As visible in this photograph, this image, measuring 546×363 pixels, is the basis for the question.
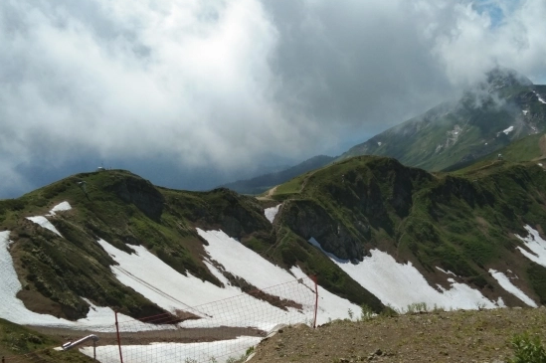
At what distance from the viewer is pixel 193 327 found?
189 ft

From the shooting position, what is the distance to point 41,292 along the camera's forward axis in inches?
1928

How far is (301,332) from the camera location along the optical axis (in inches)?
753

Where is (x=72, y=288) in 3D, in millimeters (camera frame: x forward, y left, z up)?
(52971, 20805, -11123)

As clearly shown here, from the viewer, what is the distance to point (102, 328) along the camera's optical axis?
4777cm

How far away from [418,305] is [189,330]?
122 feet

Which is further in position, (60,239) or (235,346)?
(60,239)

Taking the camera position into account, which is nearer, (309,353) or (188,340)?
(309,353)

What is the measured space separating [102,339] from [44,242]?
846 inches

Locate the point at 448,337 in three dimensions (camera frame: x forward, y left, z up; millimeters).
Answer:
(16988, -5714, -5104)

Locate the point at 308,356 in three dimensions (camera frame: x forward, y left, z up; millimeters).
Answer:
(16277, -1126, -5520)

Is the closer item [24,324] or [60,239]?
[24,324]

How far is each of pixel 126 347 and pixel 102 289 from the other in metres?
18.0

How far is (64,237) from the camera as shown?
6762 centimetres

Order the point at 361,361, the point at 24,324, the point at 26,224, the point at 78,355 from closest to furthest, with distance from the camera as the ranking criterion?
1. the point at 361,361
2. the point at 78,355
3. the point at 24,324
4. the point at 26,224

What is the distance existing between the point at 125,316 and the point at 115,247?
81.4ft

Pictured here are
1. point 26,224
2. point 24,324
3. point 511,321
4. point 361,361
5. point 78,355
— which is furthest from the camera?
point 26,224

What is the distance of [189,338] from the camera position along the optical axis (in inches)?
2017

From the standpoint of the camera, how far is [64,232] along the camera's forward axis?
69.0 meters

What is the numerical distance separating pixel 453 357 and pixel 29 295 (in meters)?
43.0

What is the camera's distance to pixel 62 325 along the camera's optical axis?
45.2 metres

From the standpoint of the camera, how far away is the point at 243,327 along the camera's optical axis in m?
61.1

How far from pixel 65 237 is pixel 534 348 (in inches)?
2584
